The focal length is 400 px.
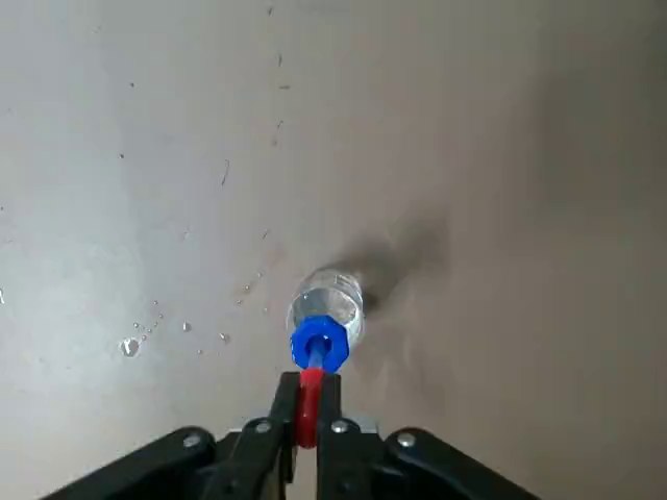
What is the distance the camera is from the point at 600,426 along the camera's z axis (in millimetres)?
364

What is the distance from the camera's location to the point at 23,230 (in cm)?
33.9

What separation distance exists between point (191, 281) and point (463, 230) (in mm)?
232

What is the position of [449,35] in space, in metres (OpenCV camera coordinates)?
(0.086, -0.162, 0.300)

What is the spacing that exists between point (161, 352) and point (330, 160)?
226 mm

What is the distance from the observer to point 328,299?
0.28 meters

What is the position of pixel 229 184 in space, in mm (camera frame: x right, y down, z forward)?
(-85, -54, 327)

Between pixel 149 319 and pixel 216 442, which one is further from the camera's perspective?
pixel 149 319

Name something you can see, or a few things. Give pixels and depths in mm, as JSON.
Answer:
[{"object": "thin red dropper stem", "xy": [306, 400], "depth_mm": 137}]

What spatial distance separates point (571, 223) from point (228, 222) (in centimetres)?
28.0

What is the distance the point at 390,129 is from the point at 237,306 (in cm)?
19.4

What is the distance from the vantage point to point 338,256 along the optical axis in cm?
33.7

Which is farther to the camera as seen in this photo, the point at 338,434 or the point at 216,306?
the point at 216,306

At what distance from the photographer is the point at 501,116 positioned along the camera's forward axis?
31.1cm

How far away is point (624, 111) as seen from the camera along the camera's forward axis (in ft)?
1.01

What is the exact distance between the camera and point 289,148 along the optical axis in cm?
32.0

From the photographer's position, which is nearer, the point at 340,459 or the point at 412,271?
the point at 340,459

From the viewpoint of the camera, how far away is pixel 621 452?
1.211 ft
